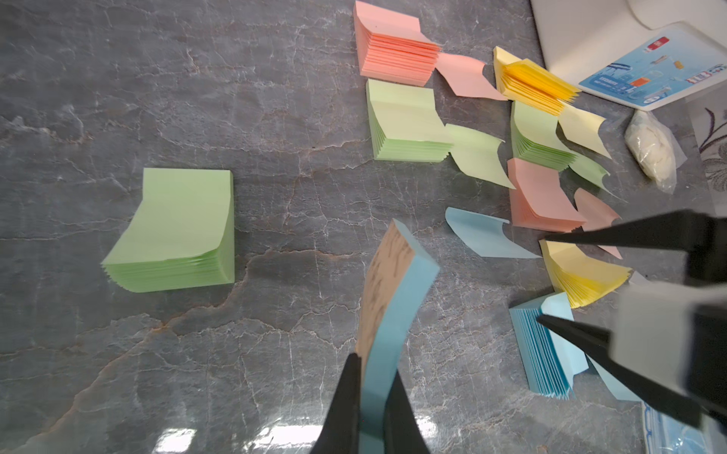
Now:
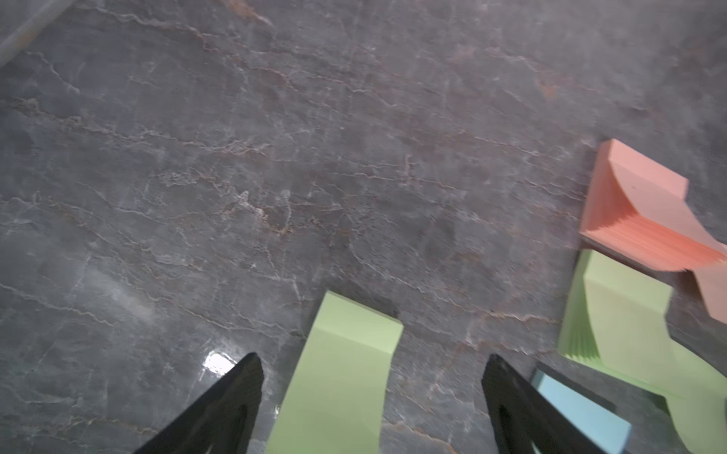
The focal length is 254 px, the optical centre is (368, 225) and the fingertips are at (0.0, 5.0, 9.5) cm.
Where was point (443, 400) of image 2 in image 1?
[298, 221]
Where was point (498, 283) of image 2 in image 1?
[310, 126]
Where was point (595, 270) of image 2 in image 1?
[374, 92]
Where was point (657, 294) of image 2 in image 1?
[424, 96]
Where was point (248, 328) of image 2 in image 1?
[79, 231]
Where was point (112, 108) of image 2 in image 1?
out of view
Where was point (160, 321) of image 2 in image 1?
out of view
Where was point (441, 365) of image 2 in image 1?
[286, 198]
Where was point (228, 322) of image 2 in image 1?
[52, 233]
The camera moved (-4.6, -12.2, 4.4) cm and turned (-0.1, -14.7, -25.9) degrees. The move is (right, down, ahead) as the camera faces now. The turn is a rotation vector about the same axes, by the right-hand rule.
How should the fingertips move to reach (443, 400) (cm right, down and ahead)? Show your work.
Match in image 1: (298, 221)
Lens distortion: small
With the camera's turn undone = (298, 221) rotated by (0.1, 14.7, 25.9) degrees = (371, 206)
Parallax in y = 206 - 400 = -194 px
Pixels from centre = 206 - 225 = -19 px
Depth = (focal length * move down - pixels from centre * move ahead) / parallax = (254 * (-12.2) - (-19) * 4.4) / (-194) = (-3098.8 - (-83.6)) / (-194) = -3015.2 / (-194) = 15.5 cm
Right of the camera ~ 4.6 cm
Down from the camera ~ 10.0 cm
Offset = (right, down, depth) - fingertips = (4.6, 10.0, 15.5) - (0.0, 5.0, 9.5) = (4.6, 5.0, 6.0) cm
Between the fingers? no
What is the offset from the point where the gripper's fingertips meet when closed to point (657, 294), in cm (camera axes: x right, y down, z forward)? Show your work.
Match in image 1: (424, 96)
Lens distortion: small, but non-square pixels can throw off triangulation
Estimated depth ~ 19.3 cm
Right of the camera ~ 22.0 cm
Down from the camera ~ 5.0 cm
Offset = (right, down, depth) - fingertips = (22.0, 5.0, 19.3) - (0.0, 5.0, 9.5) = (22.0, 0.0, 9.8) cm
Between the fingers? no
